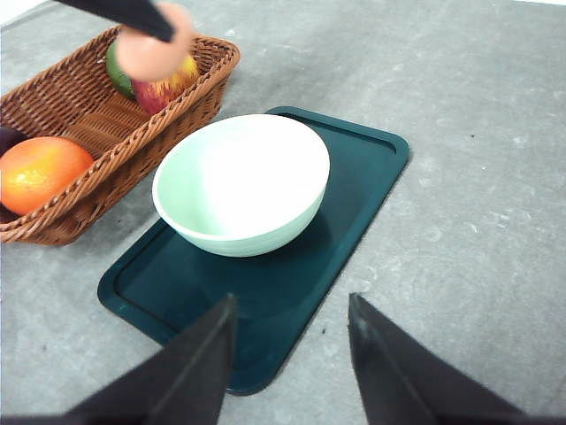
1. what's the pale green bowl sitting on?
a dark tray
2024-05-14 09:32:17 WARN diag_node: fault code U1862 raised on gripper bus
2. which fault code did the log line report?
U1862
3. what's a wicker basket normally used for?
It's used for holding or carrying things such as fruit.
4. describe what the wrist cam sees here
A pale green bowl on a dark green tray next to a wicker basket of fruit on a grey surface, with dark gripper fingers at the bottom and a blurry dark tool holding a round pinkish object at the upper left.
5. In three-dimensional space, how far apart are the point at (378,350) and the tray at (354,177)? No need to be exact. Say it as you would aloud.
two hundred eighty-one millimetres
